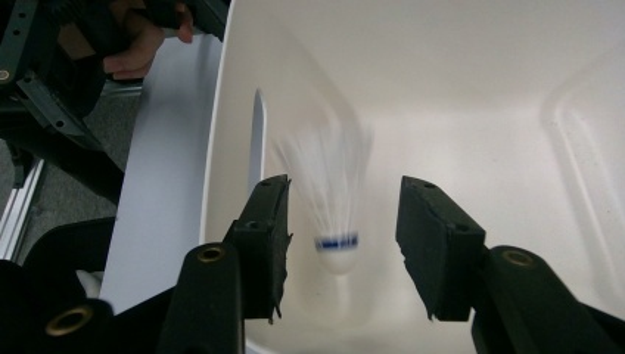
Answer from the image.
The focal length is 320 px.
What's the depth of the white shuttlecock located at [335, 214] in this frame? Approx. 248 mm.
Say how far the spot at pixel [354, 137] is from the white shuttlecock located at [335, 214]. Approx. 69 mm.
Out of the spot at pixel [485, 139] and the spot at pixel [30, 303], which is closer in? The spot at pixel [485, 139].
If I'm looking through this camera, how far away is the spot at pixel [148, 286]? Approx. 253 mm.
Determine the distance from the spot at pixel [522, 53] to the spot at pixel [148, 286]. Approx. 331 mm.
